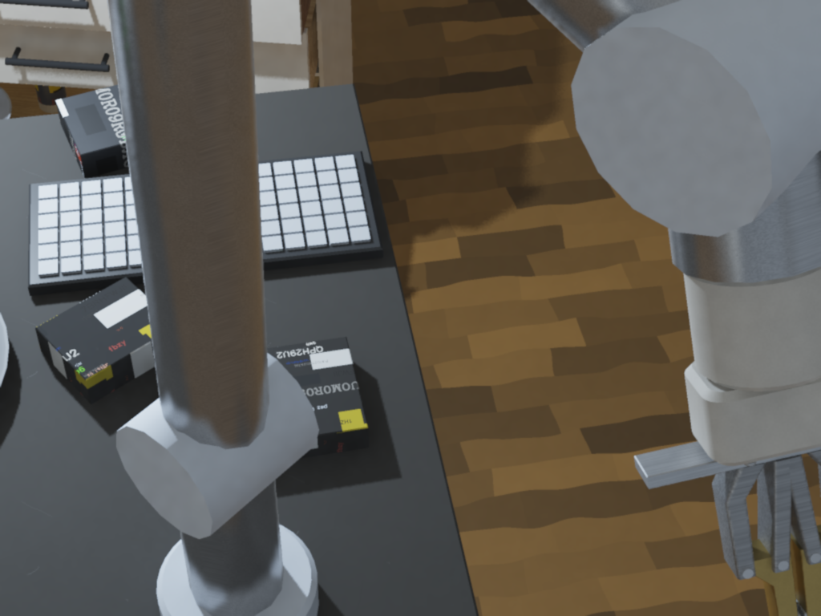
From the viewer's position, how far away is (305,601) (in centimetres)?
105.5

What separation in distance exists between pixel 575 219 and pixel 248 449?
184.3 cm

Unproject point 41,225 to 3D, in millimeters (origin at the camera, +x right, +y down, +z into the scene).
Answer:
(-320, -71, 1332)

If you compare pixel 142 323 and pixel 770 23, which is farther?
pixel 142 323

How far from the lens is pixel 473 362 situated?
8.108ft

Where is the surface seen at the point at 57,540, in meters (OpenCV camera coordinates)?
(-0.260, 0.171, 1.130)

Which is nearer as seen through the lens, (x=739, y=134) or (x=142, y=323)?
(x=739, y=134)

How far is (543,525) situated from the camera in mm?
2256

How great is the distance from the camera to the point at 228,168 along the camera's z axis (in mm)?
746

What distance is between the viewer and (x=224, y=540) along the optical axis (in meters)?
0.976

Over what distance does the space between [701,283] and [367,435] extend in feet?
2.043

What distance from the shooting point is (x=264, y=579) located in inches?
40.38

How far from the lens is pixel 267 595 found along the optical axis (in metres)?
1.041

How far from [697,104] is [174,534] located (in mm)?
707

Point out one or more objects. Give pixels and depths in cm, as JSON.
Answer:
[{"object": "box", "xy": [95, 130], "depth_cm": 140.0}]

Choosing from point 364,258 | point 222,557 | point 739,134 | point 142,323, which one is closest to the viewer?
point 739,134

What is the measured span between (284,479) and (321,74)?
1232mm

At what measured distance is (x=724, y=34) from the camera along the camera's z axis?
514 millimetres
